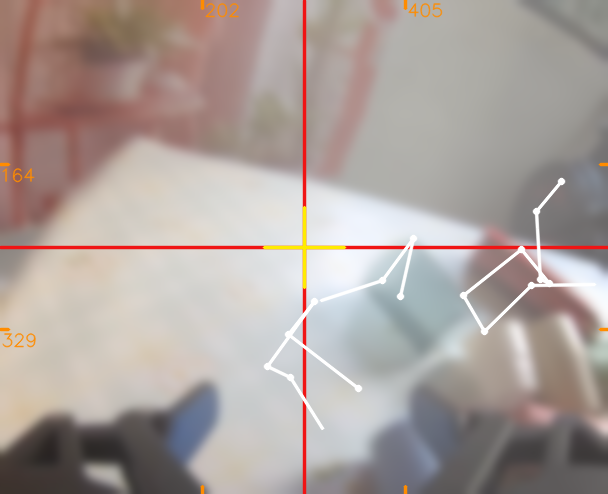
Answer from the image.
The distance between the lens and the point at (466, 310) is 308 mm.
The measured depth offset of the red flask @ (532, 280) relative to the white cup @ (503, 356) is 119 mm.
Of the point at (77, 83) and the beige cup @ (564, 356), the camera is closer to the beige cup @ (564, 356).
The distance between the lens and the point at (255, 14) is 747 mm.
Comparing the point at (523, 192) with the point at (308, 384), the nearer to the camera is the point at (308, 384).
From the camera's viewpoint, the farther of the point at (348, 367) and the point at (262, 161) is the point at (262, 161).
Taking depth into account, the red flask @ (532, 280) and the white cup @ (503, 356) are 165 mm apart.
